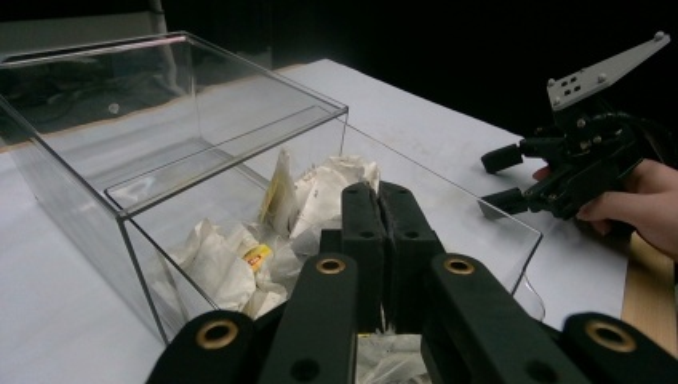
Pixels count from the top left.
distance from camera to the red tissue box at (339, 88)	red tissue box not visible
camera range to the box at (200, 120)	14.4 inches
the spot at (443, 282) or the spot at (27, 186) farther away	the spot at (27, 186)
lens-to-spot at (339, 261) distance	2.9 inches
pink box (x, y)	can't see any pink box
